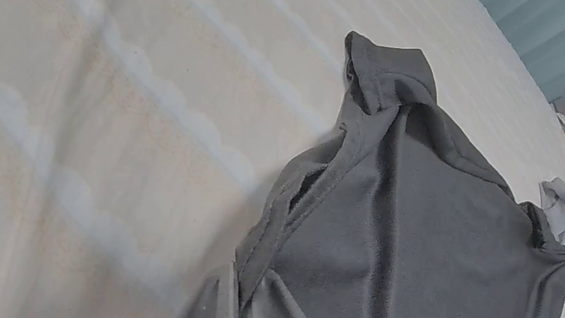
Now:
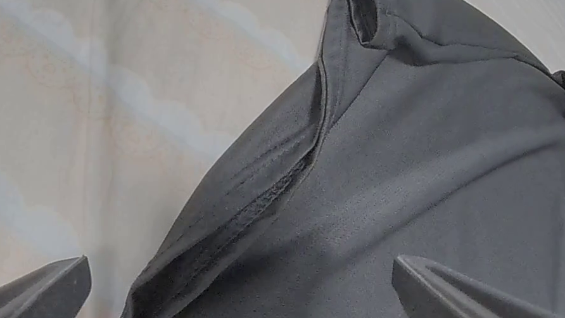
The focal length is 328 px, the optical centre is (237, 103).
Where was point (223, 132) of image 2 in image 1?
[158, 254]
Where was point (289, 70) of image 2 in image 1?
[242, 194]
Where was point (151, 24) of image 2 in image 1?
[108, 124]
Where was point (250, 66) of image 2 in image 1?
[201, 185]
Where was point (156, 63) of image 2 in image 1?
[104, 169]
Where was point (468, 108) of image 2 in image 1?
[423, 243]
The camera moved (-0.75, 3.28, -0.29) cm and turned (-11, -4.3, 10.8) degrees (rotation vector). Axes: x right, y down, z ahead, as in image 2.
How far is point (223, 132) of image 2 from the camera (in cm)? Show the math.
Same point in image 1: (158, 254)
Lens distortion: too large to triangulate
Depth by eye ≈ 16.1 cm
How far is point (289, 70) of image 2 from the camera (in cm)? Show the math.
Same point in image 1: (242, 194)
Lens distortion: small
With the camera's turn undone = (242, 194) rotated by (11, 4.3, -10.8) degrees = (277, 125)
Parallax in y = 125 − 70 = 55 px
Pixels from centre = 125 − 103 = 22 px
Depth = (focal length × move down − pixels from centre × move ahead) / parallax = (328 × 3.28 − 22 × (-0.29)) / 55 = (1075.84 − (-6.38)) / 55 = 1082.22 / 55 = 19.7 cm
